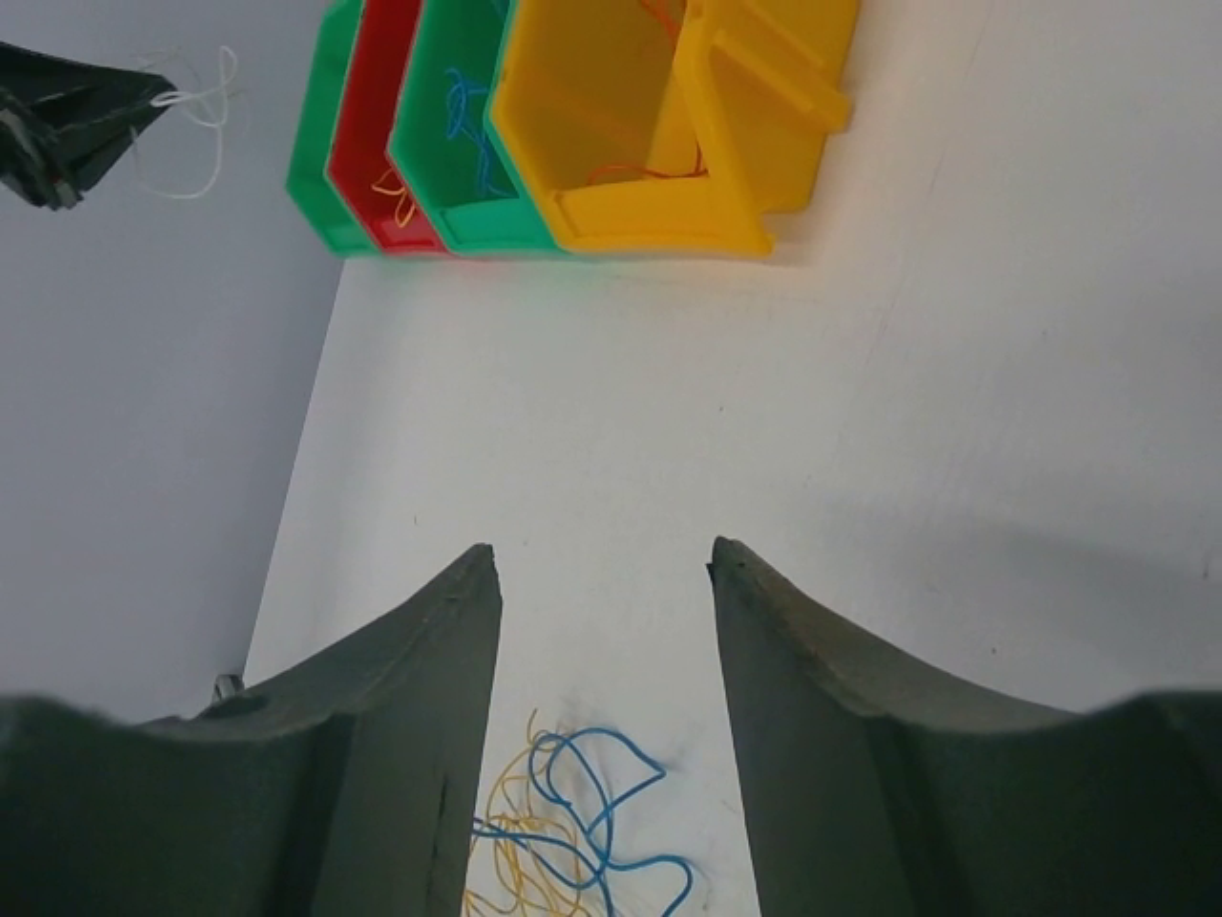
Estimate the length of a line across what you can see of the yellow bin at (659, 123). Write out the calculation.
Real size: about 13.9 cm
Edge pixels: (491, 127), (844, 127)
Apparent size = 844 - 491 = 353 px
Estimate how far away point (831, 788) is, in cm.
7.1
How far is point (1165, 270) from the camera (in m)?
0.182
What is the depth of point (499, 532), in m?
0.402
